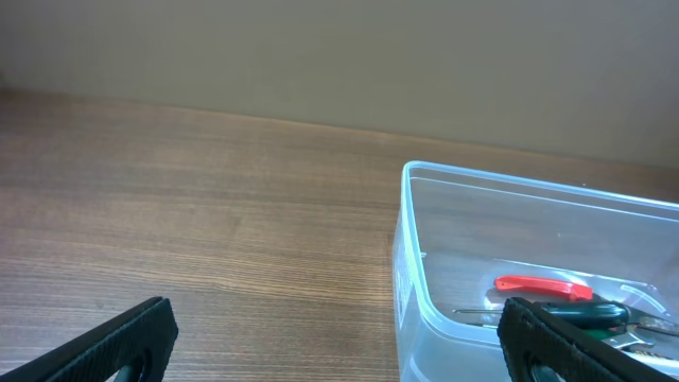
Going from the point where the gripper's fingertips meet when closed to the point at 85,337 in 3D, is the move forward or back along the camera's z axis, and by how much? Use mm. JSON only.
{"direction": "back", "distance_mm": 27}

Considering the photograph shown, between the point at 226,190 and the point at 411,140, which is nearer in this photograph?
the point at 226,190

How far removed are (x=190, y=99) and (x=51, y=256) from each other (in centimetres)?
36.0

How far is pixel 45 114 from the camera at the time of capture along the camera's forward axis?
504mm

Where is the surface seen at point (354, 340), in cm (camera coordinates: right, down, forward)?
(1.1, 11.8, 27.3)

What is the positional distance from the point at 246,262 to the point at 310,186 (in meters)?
0.150

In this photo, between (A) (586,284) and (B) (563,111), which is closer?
(A) (586,284)

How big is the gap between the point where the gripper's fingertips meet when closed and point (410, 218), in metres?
0.166

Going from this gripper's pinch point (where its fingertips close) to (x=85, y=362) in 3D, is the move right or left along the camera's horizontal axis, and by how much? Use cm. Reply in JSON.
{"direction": "left", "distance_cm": 4.6}

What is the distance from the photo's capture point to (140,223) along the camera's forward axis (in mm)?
348

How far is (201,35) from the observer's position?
1.736 ft

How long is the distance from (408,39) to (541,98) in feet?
0.847

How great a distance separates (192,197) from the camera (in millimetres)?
392

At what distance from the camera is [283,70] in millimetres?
561

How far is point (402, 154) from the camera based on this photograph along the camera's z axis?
1.830ft

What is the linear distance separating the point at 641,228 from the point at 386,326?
0.275 m

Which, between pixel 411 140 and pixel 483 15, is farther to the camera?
pixel 411 140

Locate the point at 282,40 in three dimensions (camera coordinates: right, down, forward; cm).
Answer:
(-9.0, -23.5, 53.4)

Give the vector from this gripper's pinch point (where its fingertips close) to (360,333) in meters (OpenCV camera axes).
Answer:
(0.017, 0.081, 0.183)

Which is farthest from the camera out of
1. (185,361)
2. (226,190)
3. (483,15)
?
(483,15)

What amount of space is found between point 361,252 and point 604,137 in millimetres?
569

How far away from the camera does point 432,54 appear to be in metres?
0.548

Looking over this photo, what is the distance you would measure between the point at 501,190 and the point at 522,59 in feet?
1.121

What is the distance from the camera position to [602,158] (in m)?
0.660

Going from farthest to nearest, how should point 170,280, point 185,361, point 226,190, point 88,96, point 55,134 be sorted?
1. point 88,96
2. point 55,134
3. point 226,190
4. point 170,280
5. point 185,361

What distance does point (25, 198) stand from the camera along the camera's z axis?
0.354 metres

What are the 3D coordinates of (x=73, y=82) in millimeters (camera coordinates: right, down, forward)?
(-444, -182, 567)
